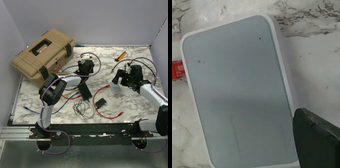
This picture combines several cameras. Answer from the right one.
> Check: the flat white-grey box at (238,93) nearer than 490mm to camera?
yes
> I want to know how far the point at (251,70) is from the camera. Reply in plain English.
The point at (251,70) sits 206mm from the camera.
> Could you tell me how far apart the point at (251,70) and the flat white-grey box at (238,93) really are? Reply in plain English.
Taking depth into account, the point at (251,70) and the flat white-grey box at (238,93) are 18mm apart.
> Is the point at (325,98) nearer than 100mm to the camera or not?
no
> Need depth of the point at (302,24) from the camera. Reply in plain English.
The estimated depth of the point at (302,24) from the camera is 216mm.
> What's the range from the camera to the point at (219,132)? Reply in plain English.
The point at (219,132) sits 219mm from the camera.
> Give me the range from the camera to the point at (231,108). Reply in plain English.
By my estimate, the point at (231,108) is 214mm from the camera.
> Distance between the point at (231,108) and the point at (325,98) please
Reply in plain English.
Taking depth into account, the point at (231,108) and the point at (325,98) are 64mm apart.
